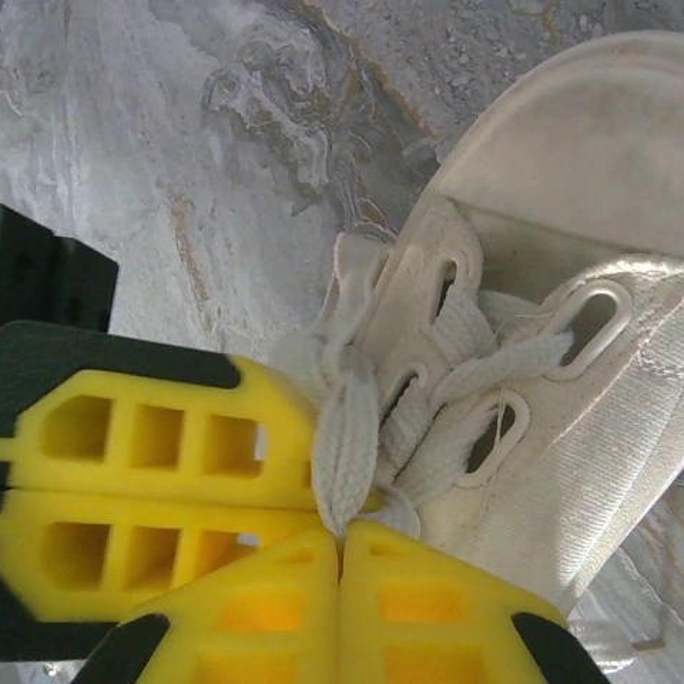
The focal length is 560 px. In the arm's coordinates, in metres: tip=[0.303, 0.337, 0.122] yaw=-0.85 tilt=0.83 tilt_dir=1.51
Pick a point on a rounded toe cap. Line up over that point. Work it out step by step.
Rounded toe cap: at (617, 157)
Going straight down, the gripper lands at: (448, 514)
Error right in the picture ≈ 0.038 m
Error up in the picture ≈ 0.075 m
Picture right, in the arm's axes = (cos(yaw), sin(yaw)) = (cos(-0.85), sin(-0.85)) = (0.660, -0.751)
Picture up, in the arm's axes = (-sin(yaw), cos(yaw)) = (0.751, 0.660)
Move = error right × picture right + error up × picture up = 0.038 × (0.660, -0.751) + 0.075 × (0.751, 0.660) = (0.081, 0.021) m
New position = tip + move = (0.303, 0.337) + (0.081, 0.021) = (0.384, 0.358) m
Length of the move = √(0.081² + 0.021²) = 0.084 m
Lined up before moving (within 0.02 m)? 0.084 ≥ 0.02, so no
